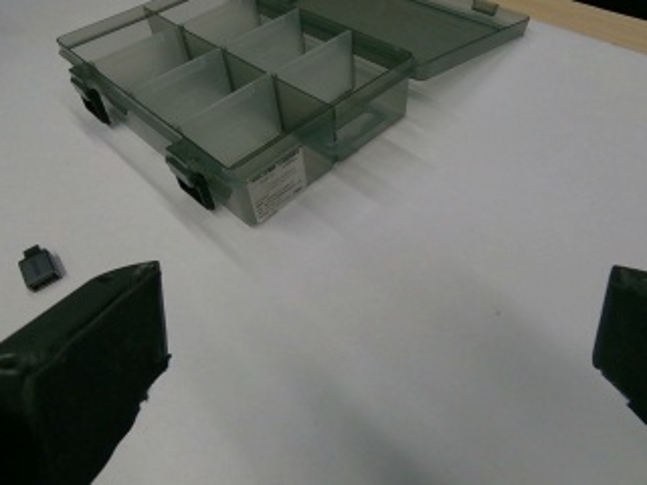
Give me the range from the camera to the surface at (x=589, y=324). Use a full sentence.
Measured from the camera, the surface at (x=589, y=324) is 17.7 centimeters away.
depth from camera for the surface at (x=589, y=170)
Use a full sentence.
The distance from the camera to the surface at (x=589, y=170) is 23.0 centimeters.
closer one? the surface at (x=393, y=95) / the surface at (x=199, y=445)
Use a full sentence.
In the comparison between the surface at (x=393, y=95) and the surface at (x=199, y=445), the closer to the camera is the surface at (x=199, y=445).
Estimate depth: the surface at (x=152, y=130). Use a full sentence.
Measured from the camera, the surface at (x=152, y=130) is 24.1 centimeters away.
How much distance separates the camera from the surface at (x=43, y=283)? Use a full sentence.
The surface at (x=43, y=283) lies at roughly 21.7 centimeters from the camera.
Is the surface at (x=490, y=221) more than 10 centimeters from where the picture was taken?
Yes
Now find how far the surface at (x=589, y=170) is from the surface at (x=199, y=445). Reply in plain English.
Straight-line distance, the surface at (x=199, y=445) to the surface at (x=589, y=170): 23.0 centimeters.
